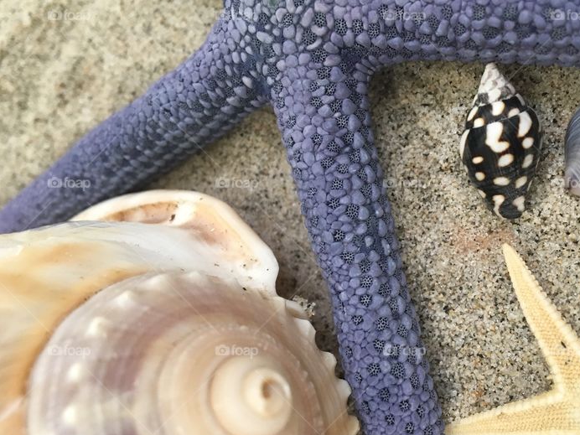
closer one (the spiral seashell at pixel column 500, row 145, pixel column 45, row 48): spiral seashell at pixel column 500, row 145
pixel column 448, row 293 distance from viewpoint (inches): 6.2
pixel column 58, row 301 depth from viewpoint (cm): 14.0
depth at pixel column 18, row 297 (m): 0.139
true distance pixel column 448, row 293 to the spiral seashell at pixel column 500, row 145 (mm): 27
